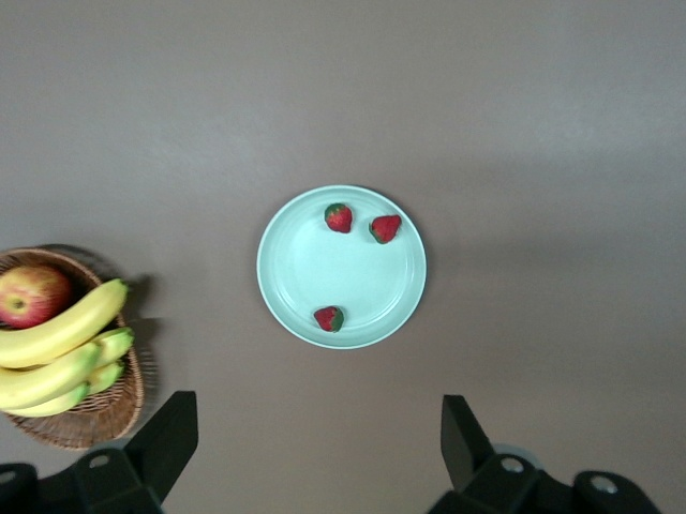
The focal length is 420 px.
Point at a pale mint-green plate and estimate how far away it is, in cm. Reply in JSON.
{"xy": [322, 267], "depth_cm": 51.0}
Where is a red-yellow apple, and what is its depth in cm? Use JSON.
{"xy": [32, 293], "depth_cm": 46.2}
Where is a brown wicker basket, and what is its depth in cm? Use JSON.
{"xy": [87, 429], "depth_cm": 56.1}
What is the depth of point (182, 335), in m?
0.544
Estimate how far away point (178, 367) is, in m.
0.555
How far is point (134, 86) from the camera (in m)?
0.475
